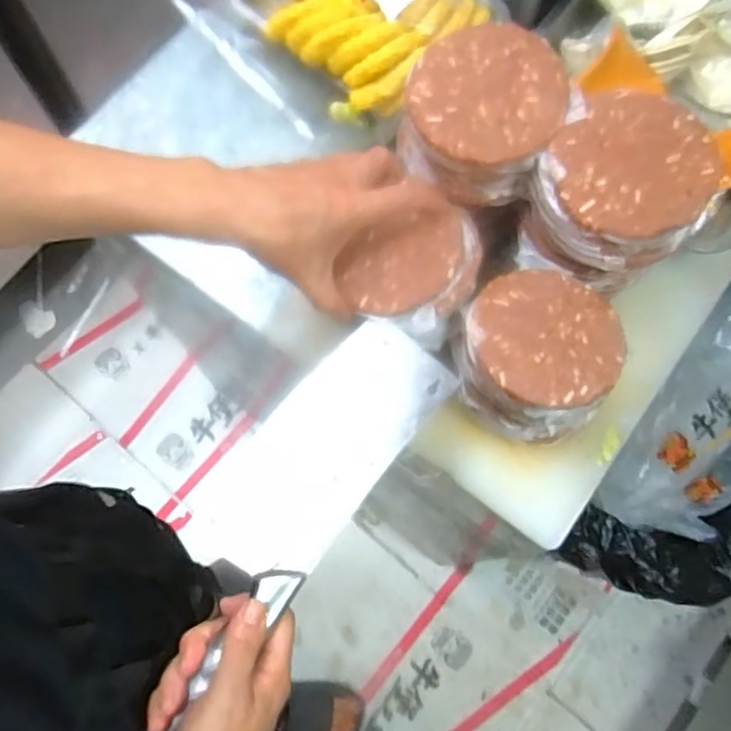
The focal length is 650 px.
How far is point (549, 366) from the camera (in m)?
0.443
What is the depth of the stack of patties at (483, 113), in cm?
46.2
